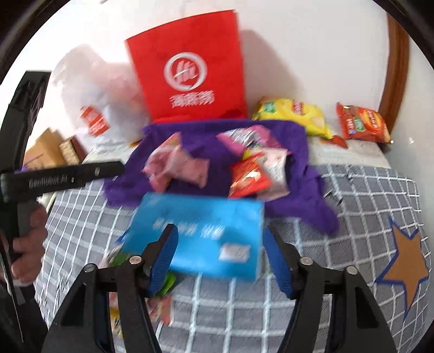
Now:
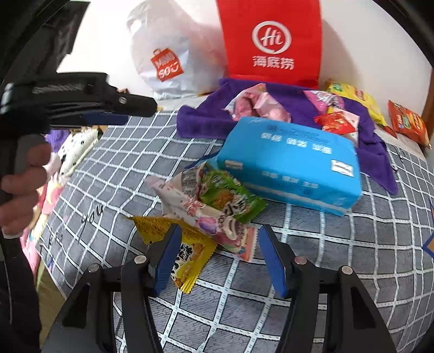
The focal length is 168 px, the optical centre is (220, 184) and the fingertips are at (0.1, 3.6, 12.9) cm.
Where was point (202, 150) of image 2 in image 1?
[126, 222]
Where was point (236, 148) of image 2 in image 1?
[134, 243]
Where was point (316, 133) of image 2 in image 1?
[210, 209]
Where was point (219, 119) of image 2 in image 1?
[136, 189]
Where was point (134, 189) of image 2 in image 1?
[85, 261]
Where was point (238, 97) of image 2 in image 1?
[149, 159]
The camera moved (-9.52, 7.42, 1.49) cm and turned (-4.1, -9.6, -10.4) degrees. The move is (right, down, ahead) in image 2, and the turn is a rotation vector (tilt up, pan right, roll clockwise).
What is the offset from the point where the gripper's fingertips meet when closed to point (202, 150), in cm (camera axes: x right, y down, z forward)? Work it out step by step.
Match in image 1: (126, 222)
Lens distortion: too large to triangulate
Depth ~ 26.2 cm
Right of the camera ~ -2.9 cm
Down from the camera ~ -5.5 cm
From the fingertips = (right, down, depth) - fingertips = (-2.9, -5.5, 26.2) - (0.1, 3.6, 12.9) = (-3.0, -9.1, 13.3) cm
Would the fingertips close on that exact spot? no
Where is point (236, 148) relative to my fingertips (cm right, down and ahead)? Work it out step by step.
Match in image 1: (134, 243)
Lens distortion: too large to triangulate
Depth ~ 17.2 cm
Right of the camera = (x - centre x) * depth / focal length = (236 - 220) * 17.2 / 168 = 1.6 cm
Down from the camera = (y - centre y) * depth / focal length = (148 - 184) * 17.2 / 168 = -3.7 cm
From the fingertips = (right, down, depth) - fingertips = (1.6, -3.7, 17.2) - (0.1, 3.6, 12.9) = (1.5, -7.3, 4.3) cm
Would the fingertips close on that exact spot? no
